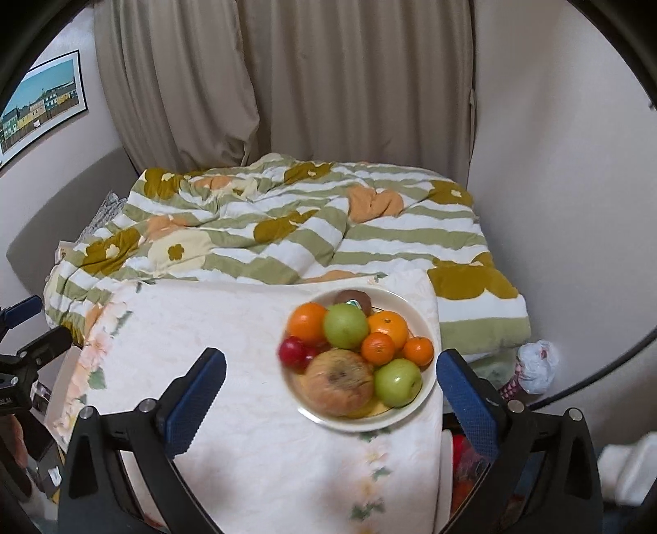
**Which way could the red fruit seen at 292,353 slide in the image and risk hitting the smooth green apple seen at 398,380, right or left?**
Right

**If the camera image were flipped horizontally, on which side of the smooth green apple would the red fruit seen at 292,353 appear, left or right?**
Right

